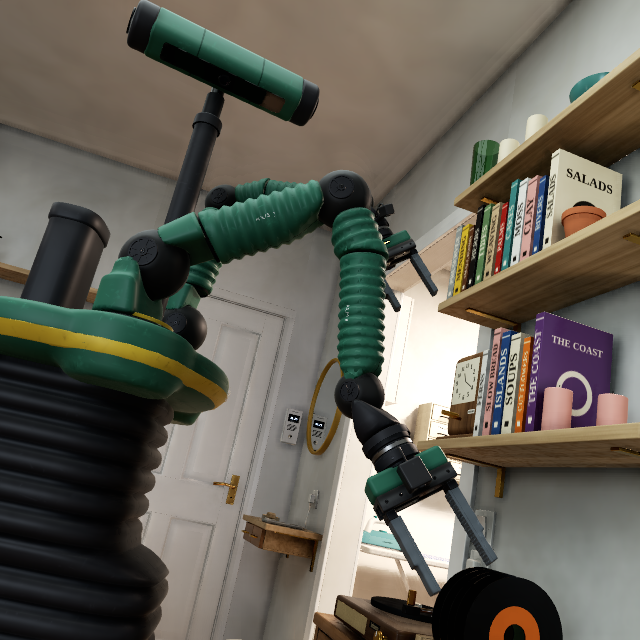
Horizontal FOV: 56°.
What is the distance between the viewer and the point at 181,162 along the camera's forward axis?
3236 millimetres

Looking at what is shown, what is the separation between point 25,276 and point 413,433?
7.396 ft

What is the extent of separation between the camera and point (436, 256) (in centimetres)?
242.1

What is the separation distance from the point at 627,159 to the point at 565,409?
65.3 cm

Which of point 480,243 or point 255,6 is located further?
point 255,6

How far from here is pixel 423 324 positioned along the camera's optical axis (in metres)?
3.719

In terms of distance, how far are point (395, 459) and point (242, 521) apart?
2.560 meters

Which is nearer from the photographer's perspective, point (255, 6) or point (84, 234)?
point (84, 234)

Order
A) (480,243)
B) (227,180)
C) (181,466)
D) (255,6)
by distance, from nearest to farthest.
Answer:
(480,243), (255,6), (181,466), (227,180)

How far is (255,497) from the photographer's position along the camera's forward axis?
318.1 cm

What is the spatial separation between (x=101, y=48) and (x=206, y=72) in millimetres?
1566

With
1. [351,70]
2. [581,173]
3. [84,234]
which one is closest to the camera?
[84,234]

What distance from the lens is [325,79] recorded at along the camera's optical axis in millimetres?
2378

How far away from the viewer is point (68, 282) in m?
1.064

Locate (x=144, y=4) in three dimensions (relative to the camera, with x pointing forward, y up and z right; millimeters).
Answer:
(1142, 600, -334)

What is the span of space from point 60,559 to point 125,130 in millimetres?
2622

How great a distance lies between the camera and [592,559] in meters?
1.146

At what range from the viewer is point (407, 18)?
2.010 m

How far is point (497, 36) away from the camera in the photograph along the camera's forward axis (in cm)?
200.6

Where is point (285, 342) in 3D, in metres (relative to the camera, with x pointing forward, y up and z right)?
(3.425, -0.128, -0.197)

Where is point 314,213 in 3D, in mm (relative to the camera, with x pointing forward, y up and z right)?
(921, 163, -8)

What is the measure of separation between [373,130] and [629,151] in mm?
1423

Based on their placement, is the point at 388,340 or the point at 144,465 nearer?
the point at 144,465
